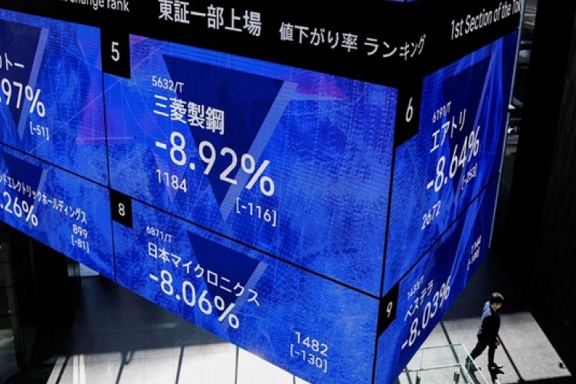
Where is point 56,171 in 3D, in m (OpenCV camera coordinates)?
(-1.76, -0.16, 5.27)

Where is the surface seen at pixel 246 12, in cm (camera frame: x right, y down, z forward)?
(-22, -95, 365)

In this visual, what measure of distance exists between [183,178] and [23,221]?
216 centimetres

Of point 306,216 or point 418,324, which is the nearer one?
point 306,216

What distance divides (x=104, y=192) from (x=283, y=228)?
166 centimetres

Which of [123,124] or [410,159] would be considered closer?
[410,159]

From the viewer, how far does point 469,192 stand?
4814 millimetres

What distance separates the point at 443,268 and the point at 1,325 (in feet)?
30.1

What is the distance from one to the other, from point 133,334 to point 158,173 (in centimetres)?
877

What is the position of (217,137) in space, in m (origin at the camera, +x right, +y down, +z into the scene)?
(-0.41, -0.32, 4.03)

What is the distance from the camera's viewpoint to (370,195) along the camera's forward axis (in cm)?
339

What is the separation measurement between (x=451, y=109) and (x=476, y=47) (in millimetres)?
475

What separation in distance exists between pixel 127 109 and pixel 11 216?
2048 millimetres

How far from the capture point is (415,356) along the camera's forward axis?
940 cm

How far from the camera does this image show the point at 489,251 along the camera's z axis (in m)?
15.8

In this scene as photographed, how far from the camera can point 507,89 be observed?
5195 millimetres

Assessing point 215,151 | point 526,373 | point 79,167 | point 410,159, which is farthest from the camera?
point 526,373

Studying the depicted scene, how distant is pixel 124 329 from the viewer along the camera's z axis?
501 inches

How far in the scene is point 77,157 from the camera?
503cm

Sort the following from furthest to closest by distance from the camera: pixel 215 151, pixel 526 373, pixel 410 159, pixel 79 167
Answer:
pixel 526 373
pixel 79 167
pixel 215 151
pixel 410 159

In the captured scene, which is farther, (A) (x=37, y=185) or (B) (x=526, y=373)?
(B) (x=526, y=373)

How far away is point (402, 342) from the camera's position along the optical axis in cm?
419

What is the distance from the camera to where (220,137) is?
13.2ft
